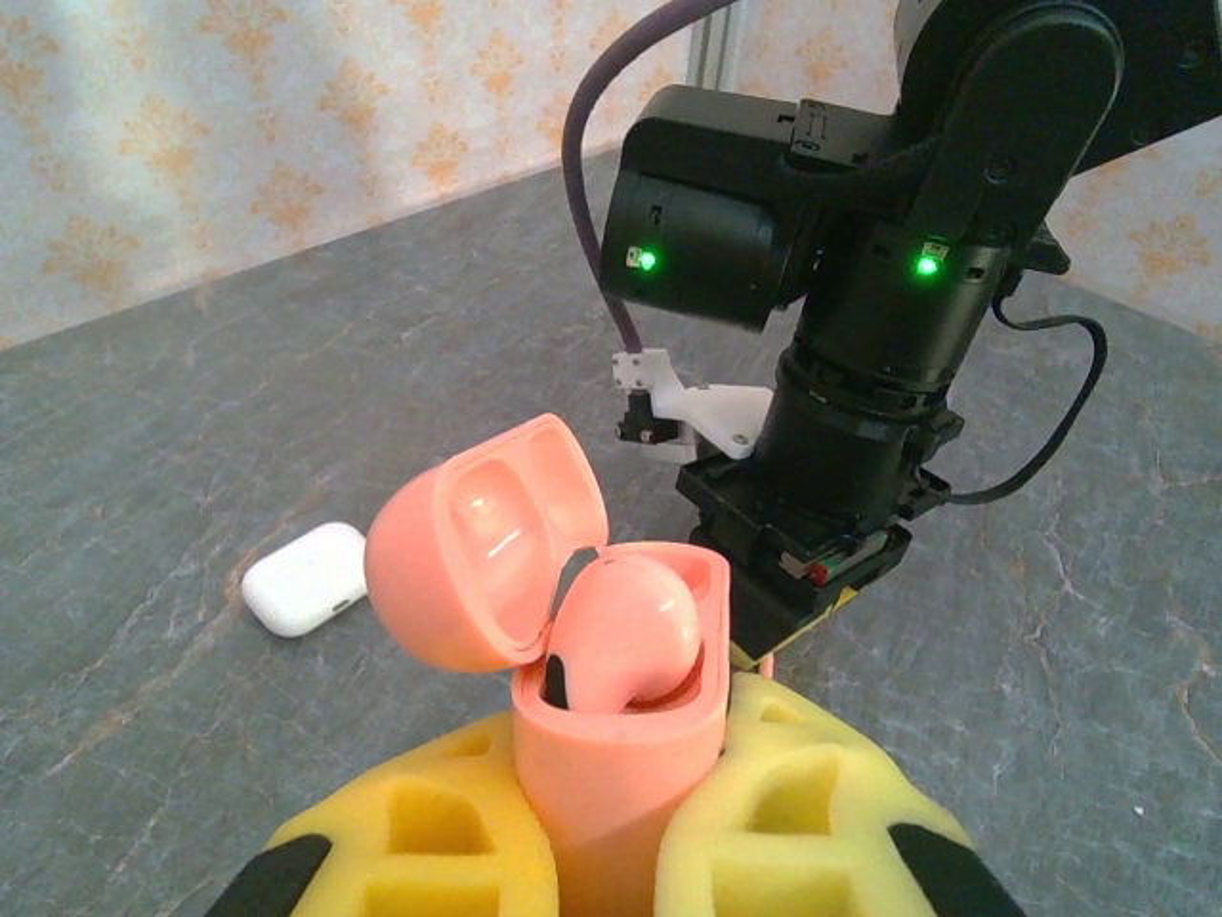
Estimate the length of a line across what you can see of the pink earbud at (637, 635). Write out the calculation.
Actual span: about 1.5 cm
Edge pixels: (550, 635), (699, 635)
Span in pixels = 699 - 550 = 149 px
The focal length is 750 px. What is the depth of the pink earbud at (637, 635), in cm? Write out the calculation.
Depth = focal length * actual span / span in pixels = 750 * 1.5 / 149 = 7.6 cm
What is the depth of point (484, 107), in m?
0.67
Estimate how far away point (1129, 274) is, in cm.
63.8
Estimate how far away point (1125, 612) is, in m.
0.38
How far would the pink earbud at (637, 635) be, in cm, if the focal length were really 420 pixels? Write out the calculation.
Depth = focal length * actual span / span in pixels = 420 * 1.5 / 149 = 4.2 cm
